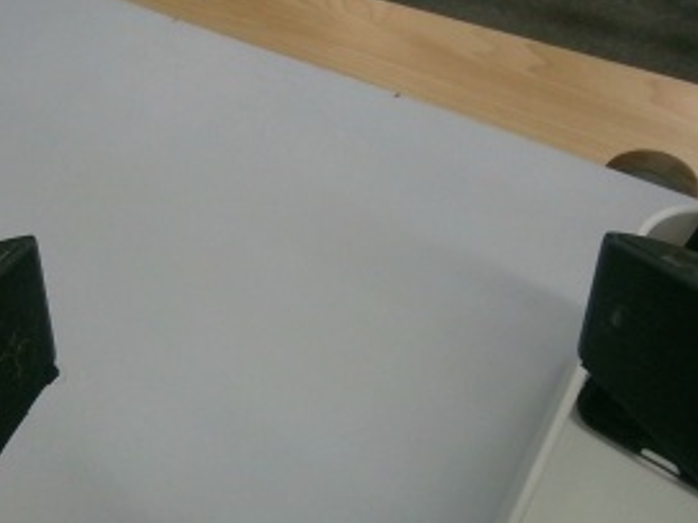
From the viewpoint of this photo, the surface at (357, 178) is 335 millimetres away.
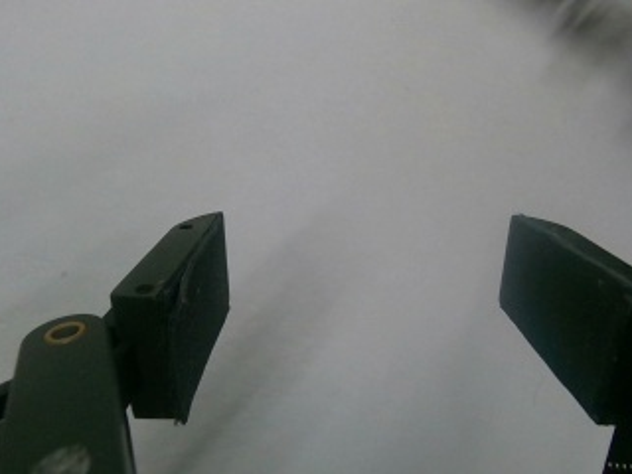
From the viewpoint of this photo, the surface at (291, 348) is 144 millimetres away.
